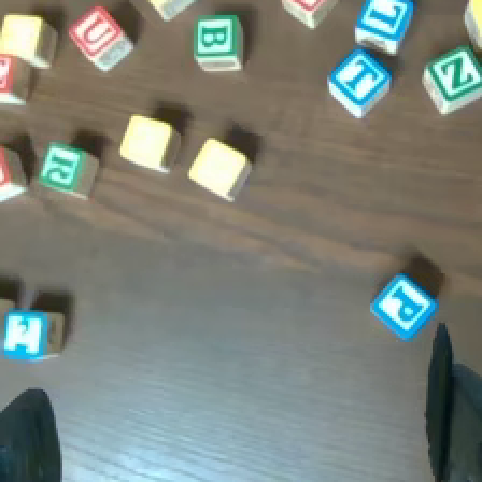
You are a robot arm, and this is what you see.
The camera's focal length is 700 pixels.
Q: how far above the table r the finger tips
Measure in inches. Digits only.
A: 15.1
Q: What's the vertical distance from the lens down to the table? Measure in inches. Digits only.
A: 18.9
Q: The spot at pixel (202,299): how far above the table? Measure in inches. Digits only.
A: 0.0
